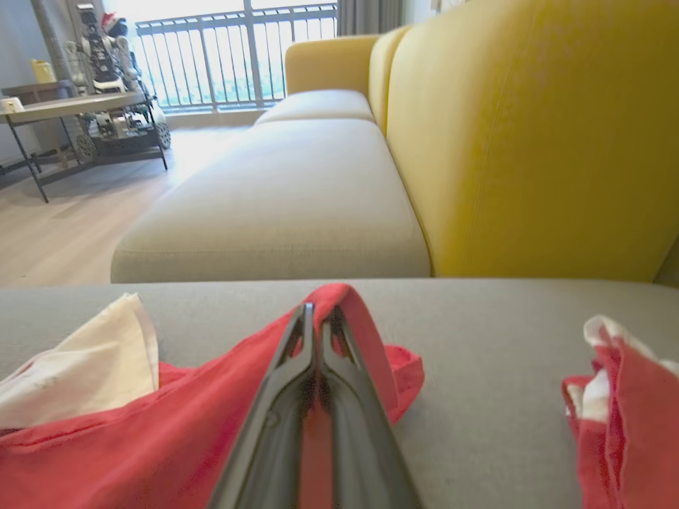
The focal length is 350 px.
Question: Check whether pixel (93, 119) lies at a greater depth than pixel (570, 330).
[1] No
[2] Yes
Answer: 2

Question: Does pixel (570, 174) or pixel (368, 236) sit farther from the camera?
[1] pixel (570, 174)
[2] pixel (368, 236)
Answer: 2

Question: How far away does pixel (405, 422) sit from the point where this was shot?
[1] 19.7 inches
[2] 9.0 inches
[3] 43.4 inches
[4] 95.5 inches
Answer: 2

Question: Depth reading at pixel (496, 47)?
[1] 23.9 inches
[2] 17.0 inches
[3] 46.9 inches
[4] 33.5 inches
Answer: 2

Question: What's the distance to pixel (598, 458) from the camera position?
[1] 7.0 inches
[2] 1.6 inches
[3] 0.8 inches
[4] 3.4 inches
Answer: 1

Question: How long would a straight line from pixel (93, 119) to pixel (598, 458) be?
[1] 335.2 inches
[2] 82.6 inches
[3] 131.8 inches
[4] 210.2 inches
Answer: 3

